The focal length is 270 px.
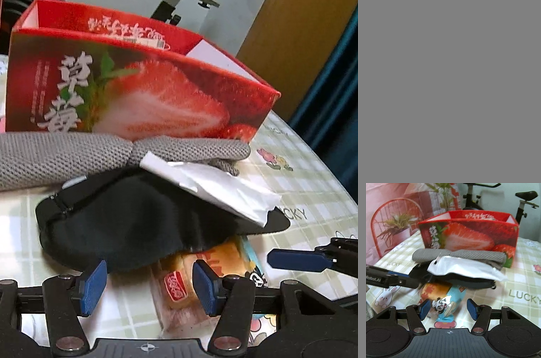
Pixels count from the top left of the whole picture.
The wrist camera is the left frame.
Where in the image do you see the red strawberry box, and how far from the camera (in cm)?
(132, 99), 25.2 cm

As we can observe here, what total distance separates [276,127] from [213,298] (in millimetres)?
604

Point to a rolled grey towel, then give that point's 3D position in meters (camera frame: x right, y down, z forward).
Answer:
[96,160], at (-0.074, -0.017, 0.234)

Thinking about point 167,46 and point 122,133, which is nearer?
point 122,133

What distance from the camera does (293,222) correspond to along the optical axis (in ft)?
1.143

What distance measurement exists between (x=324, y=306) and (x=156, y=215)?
0.454ft

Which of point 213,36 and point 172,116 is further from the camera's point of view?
point 213,36

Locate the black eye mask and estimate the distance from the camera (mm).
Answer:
[132,224], 186 mm

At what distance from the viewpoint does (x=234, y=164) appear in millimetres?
396

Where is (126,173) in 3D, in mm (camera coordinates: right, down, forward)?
(-44, -5, 224)

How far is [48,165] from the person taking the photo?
0.205 meters

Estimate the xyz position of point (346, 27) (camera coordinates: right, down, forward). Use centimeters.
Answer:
(62.4, -55.9, 71.1)

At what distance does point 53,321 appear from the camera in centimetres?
6.2

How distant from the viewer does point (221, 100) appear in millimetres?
291

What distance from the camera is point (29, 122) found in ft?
0.732

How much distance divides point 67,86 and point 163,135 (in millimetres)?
113

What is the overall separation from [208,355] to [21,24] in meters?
0.265

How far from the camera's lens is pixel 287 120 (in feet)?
3.231

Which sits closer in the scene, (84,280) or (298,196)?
(84,280)

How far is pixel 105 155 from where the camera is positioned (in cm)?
24.0
